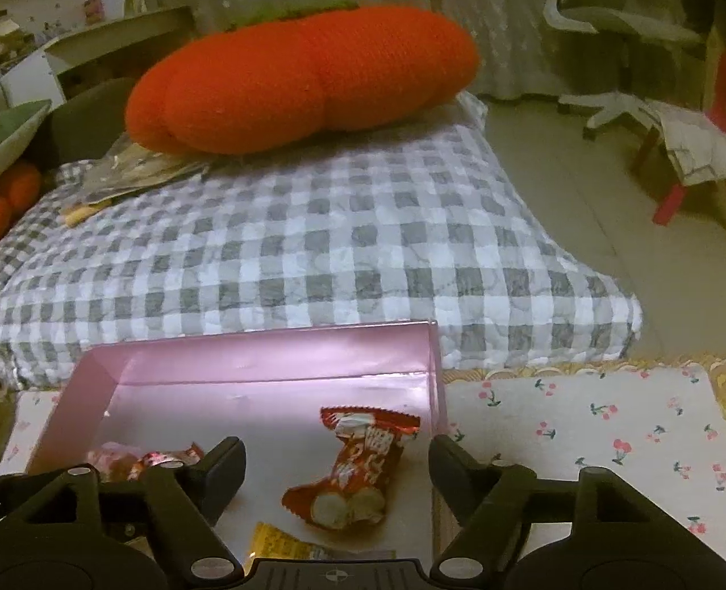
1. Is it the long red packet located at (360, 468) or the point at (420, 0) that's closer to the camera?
the long red packet located at (360, 468)
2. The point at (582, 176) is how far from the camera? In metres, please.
1.119 metres
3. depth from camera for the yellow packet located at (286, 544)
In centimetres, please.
17.7 centimetres
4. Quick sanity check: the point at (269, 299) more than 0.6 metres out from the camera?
no
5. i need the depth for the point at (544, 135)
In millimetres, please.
1375 millimetres
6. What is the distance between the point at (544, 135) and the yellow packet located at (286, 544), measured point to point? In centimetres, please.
155.9 centimetres
